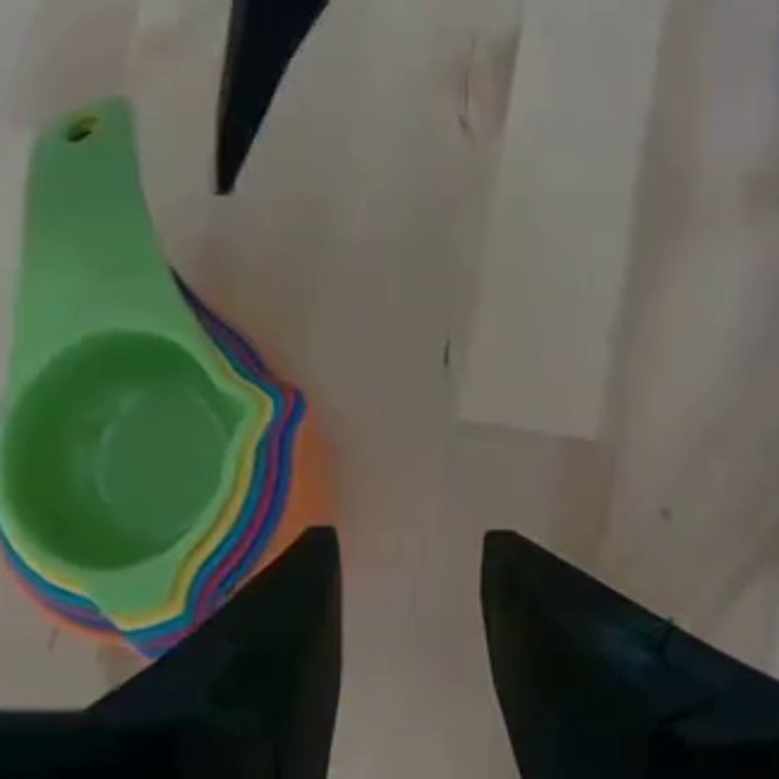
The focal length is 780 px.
[request] would 110 millimetres of forward travel leave the gripper short of the green measuring cup located at (128, 415)
Return a boolean.
[reply] false
[request] am I lined up on the green measuring cup located at (128, 415) to within 30 millimetres
Return a boolean.
[reply] false
